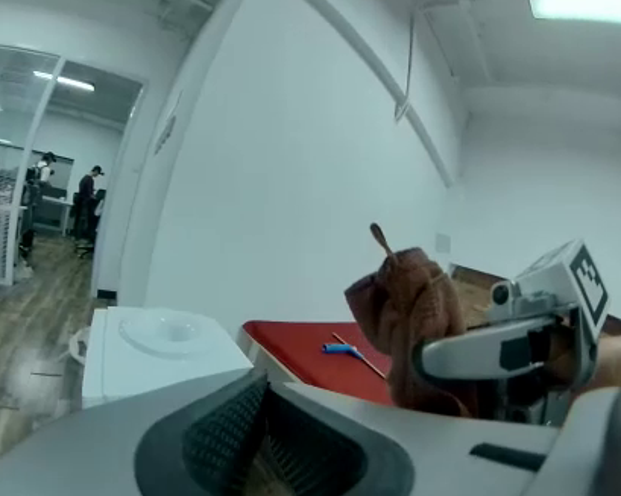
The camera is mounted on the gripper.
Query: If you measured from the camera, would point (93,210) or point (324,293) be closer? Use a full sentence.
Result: Between point (93,210) and point (324,293), the one more in the foreground is point (324,293).
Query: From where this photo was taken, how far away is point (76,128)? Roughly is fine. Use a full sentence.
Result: Seen from the camera, point (76,128) lies at a depth of 9 feet.
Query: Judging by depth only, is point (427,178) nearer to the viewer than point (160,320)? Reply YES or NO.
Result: NO
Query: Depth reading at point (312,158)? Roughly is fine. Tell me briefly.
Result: From the lens, point (312,158) is about 3 feet away.
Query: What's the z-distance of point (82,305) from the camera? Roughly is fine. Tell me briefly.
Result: The photo places point (82,305) at a depth of 5 feet.
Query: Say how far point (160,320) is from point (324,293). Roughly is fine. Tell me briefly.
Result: The distance of point (160,320) from point (324,293) is about 3 feet.
